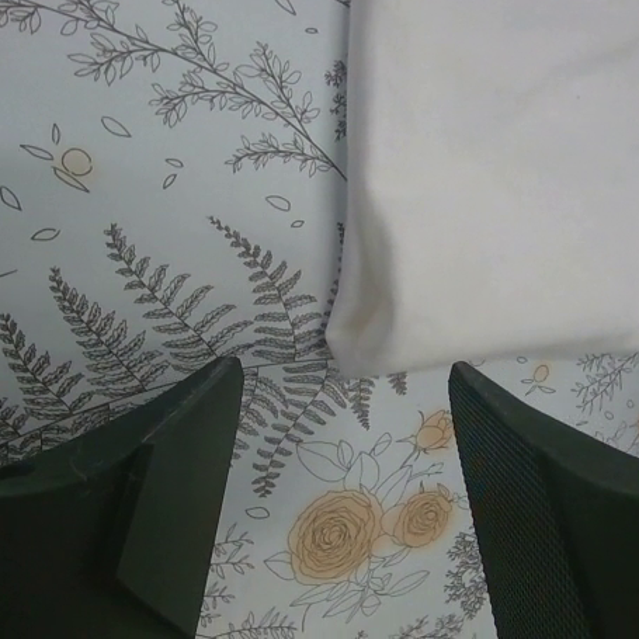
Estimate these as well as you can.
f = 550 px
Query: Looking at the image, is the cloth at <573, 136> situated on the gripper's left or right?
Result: Right, that's it.
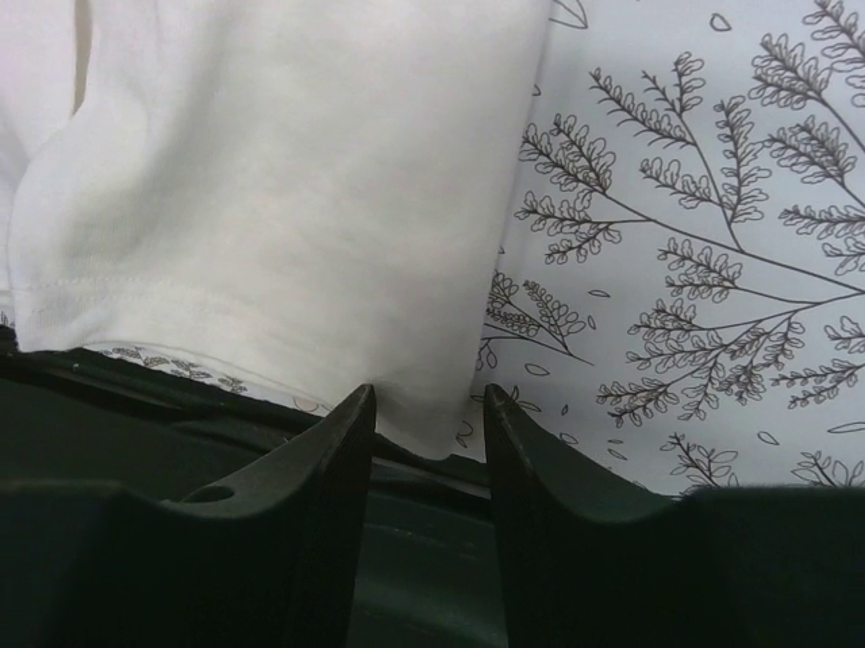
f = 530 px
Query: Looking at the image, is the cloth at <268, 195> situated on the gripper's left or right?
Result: Left, that's it.
